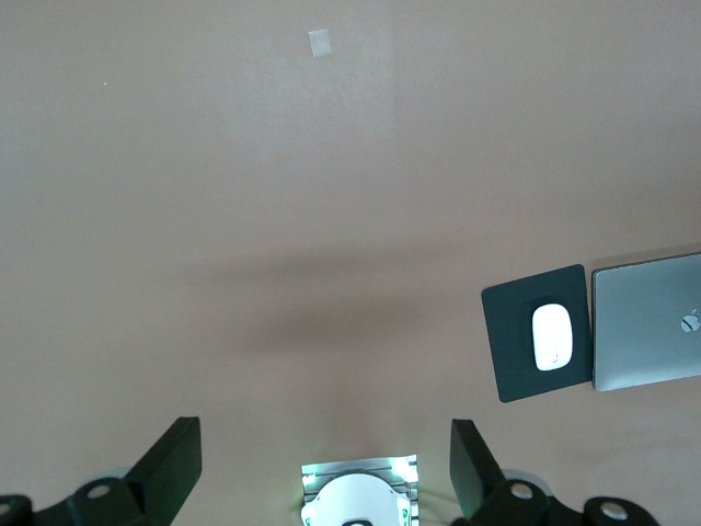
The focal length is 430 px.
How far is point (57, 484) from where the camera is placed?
0.695 meters

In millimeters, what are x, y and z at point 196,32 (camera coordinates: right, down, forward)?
(-198, -296, 530)

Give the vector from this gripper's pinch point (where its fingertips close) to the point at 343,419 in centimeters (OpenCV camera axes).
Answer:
(-0.7, 18.4, 52.6)

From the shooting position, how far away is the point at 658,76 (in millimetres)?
572

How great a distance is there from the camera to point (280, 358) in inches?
25.81

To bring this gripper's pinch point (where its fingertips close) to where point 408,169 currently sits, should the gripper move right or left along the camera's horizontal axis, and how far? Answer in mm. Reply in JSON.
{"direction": "right", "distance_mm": 85}

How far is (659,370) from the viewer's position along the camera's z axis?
69.1 cm

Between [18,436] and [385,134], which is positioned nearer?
[385,134]

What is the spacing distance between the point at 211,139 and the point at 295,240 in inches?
6.87

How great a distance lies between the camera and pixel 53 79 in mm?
535

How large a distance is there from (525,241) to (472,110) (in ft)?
0.671

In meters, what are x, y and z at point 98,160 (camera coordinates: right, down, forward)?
(-0.343, -0.144, 0.564)

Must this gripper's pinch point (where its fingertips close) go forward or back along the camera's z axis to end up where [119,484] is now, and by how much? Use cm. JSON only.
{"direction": "back", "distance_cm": 5.6}

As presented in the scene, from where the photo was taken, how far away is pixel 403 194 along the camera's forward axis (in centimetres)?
59.8

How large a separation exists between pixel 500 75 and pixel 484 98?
0.113 feet

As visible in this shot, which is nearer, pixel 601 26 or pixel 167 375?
pixel 601 26

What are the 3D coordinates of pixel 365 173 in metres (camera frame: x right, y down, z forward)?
(0.016, -0.130, 0.587)

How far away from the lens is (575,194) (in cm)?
61.1

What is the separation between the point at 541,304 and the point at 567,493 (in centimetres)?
37.9

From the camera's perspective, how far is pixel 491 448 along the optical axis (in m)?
0.722

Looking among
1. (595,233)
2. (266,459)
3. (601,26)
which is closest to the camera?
(601,26)

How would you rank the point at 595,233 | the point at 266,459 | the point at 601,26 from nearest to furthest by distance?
the point at 601,26, the point at 595,233, the point at 266,459

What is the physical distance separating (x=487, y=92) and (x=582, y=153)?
163 millimetres

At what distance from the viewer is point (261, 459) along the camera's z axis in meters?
0.703

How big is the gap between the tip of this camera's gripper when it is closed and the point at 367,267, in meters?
0.465

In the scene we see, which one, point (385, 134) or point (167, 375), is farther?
point (167, 375)

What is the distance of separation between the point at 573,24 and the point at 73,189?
2.296ft
